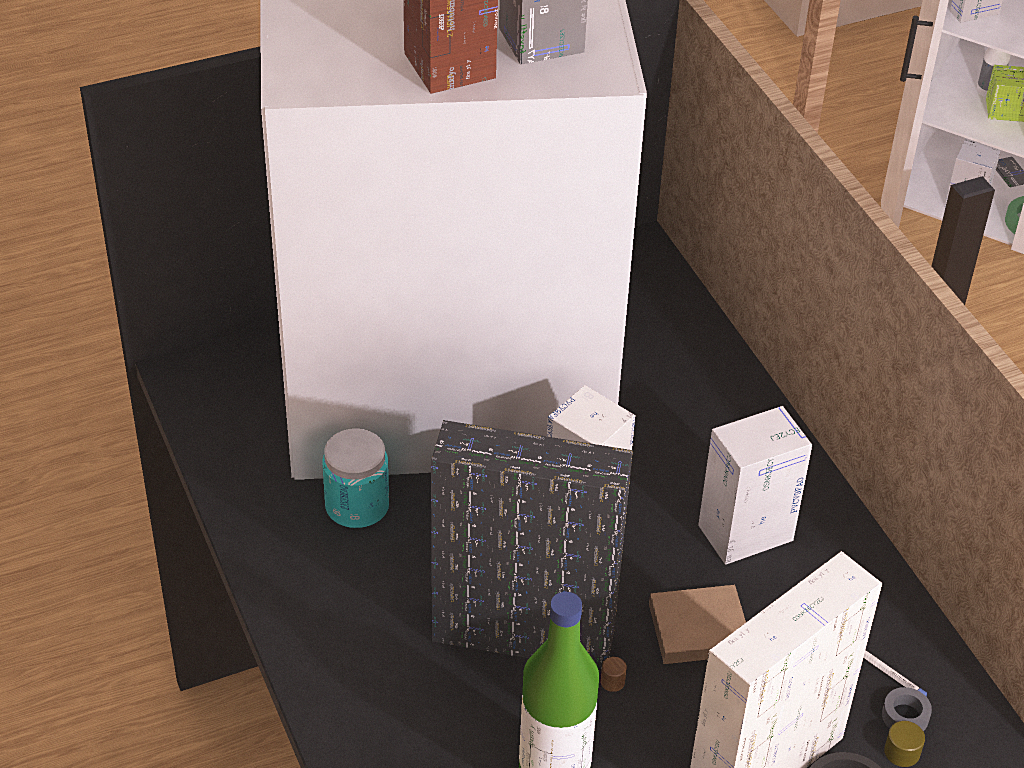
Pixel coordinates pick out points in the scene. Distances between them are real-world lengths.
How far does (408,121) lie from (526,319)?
31.7cm

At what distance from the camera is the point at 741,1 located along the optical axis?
4358 millimetres

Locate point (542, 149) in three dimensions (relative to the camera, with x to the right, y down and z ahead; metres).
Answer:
(0.032, -0.245, 2.048)

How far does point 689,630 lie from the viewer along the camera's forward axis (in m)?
2.206

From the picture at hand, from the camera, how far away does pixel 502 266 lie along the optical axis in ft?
7.090

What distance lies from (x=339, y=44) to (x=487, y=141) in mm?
190

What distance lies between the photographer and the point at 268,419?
244.8 centimetres

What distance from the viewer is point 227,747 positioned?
2.950 meters

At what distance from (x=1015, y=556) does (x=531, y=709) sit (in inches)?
21.53

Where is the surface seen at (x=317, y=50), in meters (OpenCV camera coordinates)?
(-0.204, -0.349, 2.050)

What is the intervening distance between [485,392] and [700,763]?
0.532 metres

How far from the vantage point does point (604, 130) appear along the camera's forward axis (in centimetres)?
203.8

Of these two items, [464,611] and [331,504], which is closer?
[464,611]

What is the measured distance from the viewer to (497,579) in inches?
83.10

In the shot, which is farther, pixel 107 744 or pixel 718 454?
pixel 107 744

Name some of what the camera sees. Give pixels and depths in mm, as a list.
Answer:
- jar (355, 478): 2262 mm

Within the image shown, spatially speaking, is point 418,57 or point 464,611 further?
point 464,611

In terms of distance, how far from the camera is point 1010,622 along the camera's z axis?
212.4 cm
